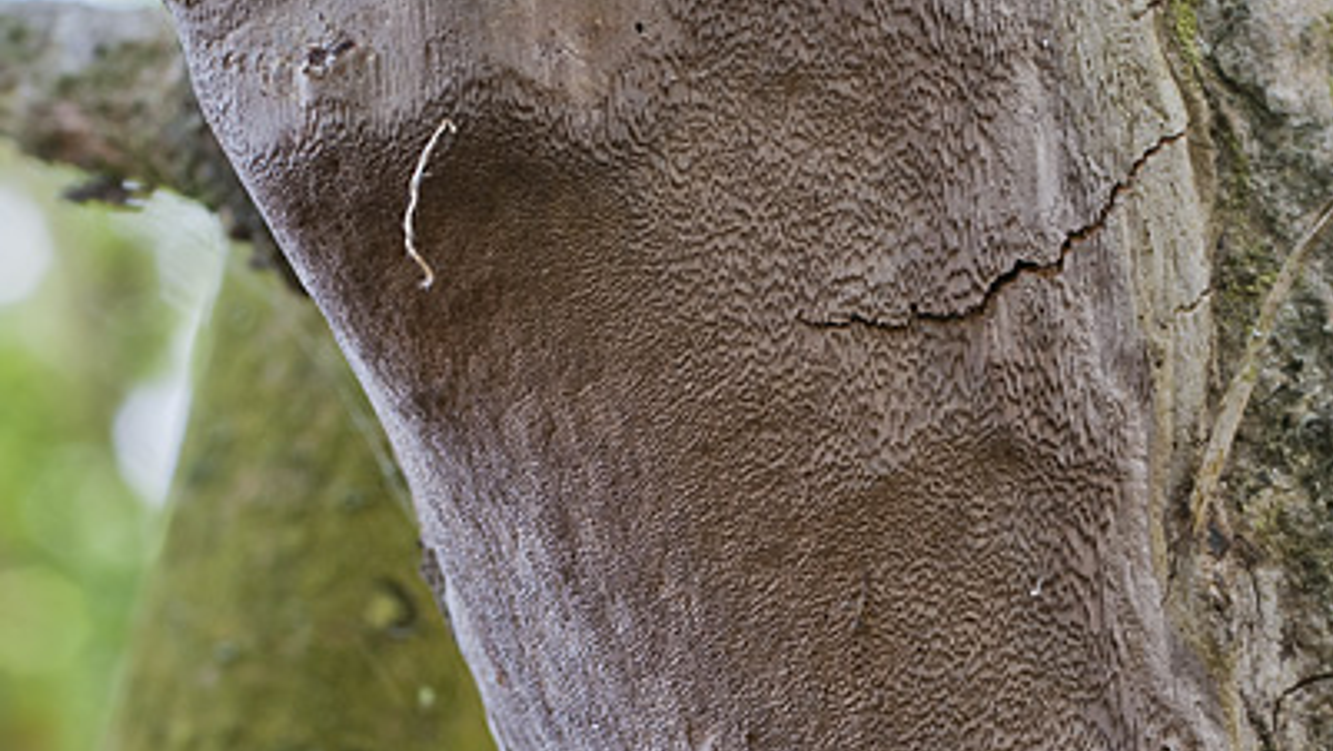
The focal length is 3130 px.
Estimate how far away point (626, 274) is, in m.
0.268
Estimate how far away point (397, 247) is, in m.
0.269
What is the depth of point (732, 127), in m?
0.266
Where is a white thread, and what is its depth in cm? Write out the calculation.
Pixel: (417, 194)
Opposite edges: (423, 284), (443, 117)
Apparent span = √((443 - 423)² + (284 - 117)²) = 168 px
Physical span ≈ 1.4 cm
Distance = focal length × physical span / apparent span = 3130 × 1.4 / 168 = 26.1 cm
